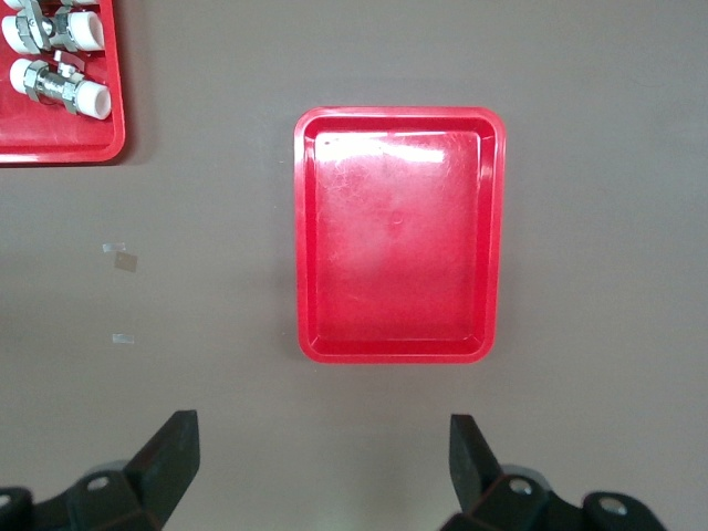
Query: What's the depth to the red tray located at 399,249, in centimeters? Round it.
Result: Approximately 59 cm
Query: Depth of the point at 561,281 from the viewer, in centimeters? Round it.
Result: Approximately 59 cm
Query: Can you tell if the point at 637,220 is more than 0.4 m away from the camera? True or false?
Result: True
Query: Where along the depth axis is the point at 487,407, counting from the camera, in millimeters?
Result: Approximately 624 mm
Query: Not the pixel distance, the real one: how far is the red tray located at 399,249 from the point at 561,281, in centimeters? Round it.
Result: Approximately 23 cm
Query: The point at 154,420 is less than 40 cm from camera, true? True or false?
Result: False
